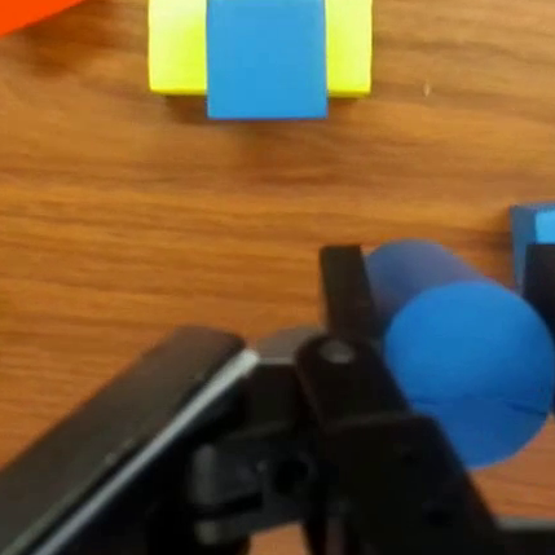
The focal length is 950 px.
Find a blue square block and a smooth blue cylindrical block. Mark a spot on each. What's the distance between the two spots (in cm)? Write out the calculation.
Blue square block: at (265, 30), depth ≈ 23.6 cm
Smooth blue cylindrical block: at (467, 337), depth ≈ 14.7 cm
Gap across the image ≈ 7.3 cm
Depth gap = 23.6 - 14.7 = 8.9 cm
Distance = sqrt(gap across the image^2 + depth gap^2) = sqrt(7.3^2 + 8.9^2) = 11.5 cm
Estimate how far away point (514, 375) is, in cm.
14.7
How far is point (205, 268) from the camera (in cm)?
30.0
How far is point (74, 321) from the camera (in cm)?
30.1
